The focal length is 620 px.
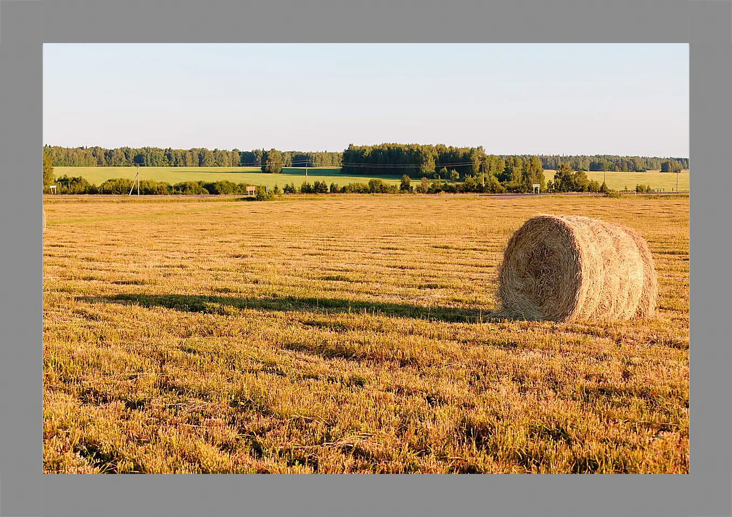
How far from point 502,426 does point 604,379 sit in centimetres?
192

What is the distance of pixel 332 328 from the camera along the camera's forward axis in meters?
9.07

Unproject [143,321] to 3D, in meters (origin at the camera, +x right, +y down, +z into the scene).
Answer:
(-3.36, 0.96, 9.44)

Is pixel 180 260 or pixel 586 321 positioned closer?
pixel 586 321

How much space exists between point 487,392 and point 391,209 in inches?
1646

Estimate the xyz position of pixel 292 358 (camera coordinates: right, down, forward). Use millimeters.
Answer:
(-878, 1200, 7461)

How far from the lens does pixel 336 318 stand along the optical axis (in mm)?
9594

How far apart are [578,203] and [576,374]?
46640 millimetres

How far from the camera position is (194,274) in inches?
563

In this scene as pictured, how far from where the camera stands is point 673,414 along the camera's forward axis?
566 cm

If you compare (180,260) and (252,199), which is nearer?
(180,260)

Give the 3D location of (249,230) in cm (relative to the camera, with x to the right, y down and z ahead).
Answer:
(-527, -125, 2822)

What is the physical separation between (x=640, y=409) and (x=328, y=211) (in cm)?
3985

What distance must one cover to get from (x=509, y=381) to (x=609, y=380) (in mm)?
1052

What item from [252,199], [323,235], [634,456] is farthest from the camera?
[252,199]

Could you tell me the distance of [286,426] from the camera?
5.44 metres

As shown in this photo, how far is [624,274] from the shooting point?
9.41 m

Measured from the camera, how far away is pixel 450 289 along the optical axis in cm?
1225

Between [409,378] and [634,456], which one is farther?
[409,378]

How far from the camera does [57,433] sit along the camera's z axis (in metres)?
5.35

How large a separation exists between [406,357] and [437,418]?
1973 mm

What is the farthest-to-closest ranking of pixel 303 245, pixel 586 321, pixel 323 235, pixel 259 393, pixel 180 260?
1. pixel 323 235
2. pixel 303 245
3. pixel 180 260
4. pixel 586 321
5. pixel 259 393

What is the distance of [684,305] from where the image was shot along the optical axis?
34.9 ft
